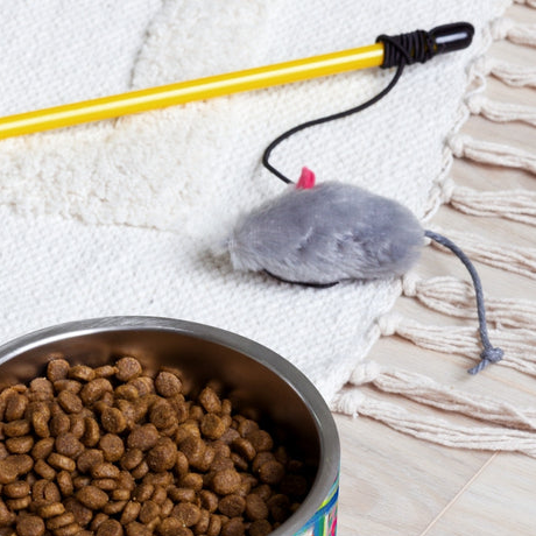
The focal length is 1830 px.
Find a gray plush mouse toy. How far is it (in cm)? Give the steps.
Pixel: (328, 234)
Edge pixels: (230, 237), (423, 234)
Span in the image = √((423 − 230)² + (237 − 234)²) = 193 px
Actual span ≈ 8.3 cm
Distance = focal length × actual span / span in the image = 1830 × 8.3 / 193 = 78.7 cm
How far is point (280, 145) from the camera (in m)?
0.875
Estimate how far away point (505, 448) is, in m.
0.733
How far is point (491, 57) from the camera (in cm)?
91.4
